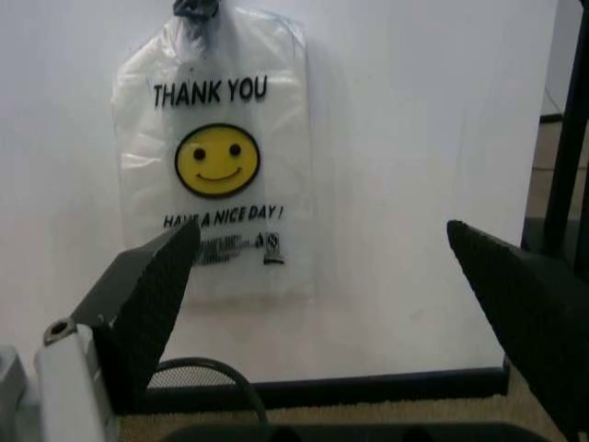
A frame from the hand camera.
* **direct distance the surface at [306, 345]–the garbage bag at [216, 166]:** 32 centimeters
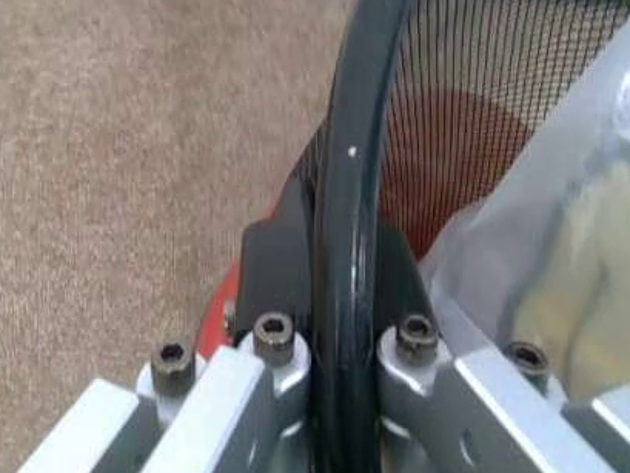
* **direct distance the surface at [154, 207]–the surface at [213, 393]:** 33 centimeters
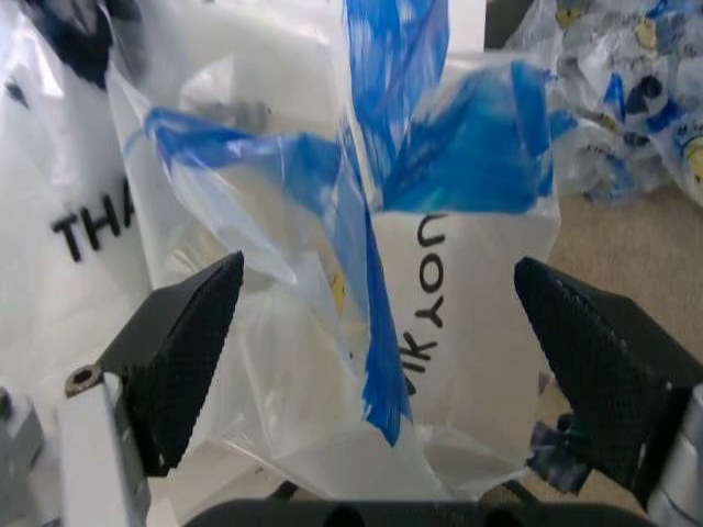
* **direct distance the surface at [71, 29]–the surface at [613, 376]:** 27 centimeters
